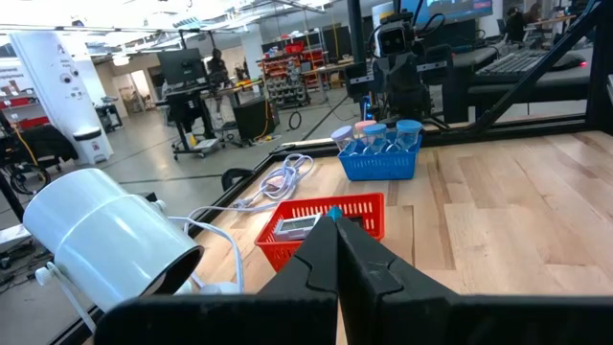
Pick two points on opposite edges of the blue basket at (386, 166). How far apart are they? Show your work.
Actual size: about 13.8 cm
Edge pixels: (345, 172), (416, 156)
Size in the image = sqrt((416 - 345)^2 + (172 - 156)^2) = 73 px
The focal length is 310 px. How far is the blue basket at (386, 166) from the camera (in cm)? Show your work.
Depth = focal length * actual size / size in the image = 310 * 13.8 / 73 = 58.6 cm
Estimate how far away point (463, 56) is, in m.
1.077
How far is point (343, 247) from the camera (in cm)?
8.5
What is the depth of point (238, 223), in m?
0.554
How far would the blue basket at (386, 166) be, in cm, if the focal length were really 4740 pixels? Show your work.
Depth = focal length * actual size / size in the image = 4740 * 13.8 / 73 = 896.1 cm
